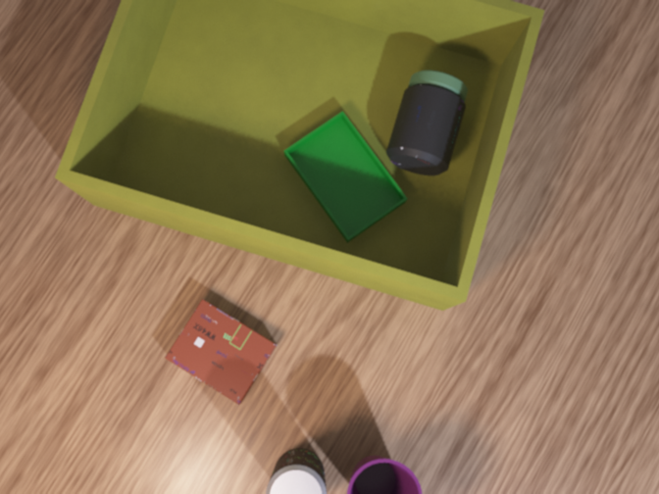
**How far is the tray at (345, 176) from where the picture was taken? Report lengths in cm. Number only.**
79.2

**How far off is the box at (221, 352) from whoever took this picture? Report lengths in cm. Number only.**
73.8

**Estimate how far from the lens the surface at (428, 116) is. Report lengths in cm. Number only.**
73.7

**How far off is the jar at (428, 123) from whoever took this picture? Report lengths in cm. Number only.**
73.6

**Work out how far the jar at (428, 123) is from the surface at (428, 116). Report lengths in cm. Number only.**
0.7

